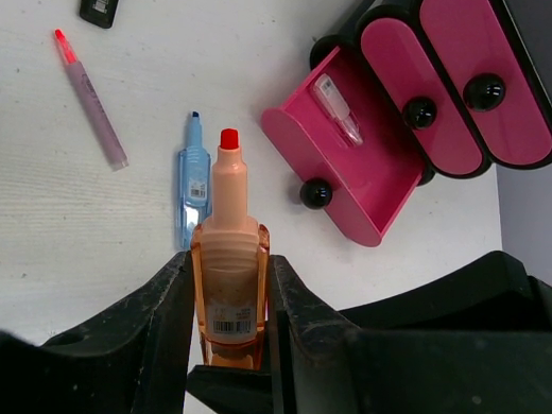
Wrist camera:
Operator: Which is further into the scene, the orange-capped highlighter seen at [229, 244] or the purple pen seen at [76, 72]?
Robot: the purple pen
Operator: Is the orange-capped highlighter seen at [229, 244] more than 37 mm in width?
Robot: nope
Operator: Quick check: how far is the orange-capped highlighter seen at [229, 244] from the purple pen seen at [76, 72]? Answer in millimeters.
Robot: 228 mm
